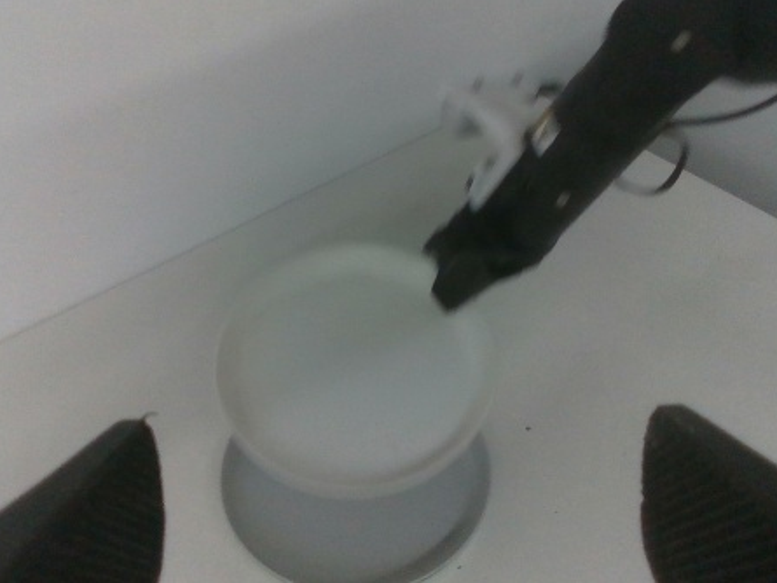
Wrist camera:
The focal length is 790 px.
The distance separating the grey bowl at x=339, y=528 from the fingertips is 43.7 centimeters.
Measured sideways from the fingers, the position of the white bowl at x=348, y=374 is 2.2 centimeters left.
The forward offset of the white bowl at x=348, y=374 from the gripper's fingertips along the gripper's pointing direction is 37.3 centimeters.
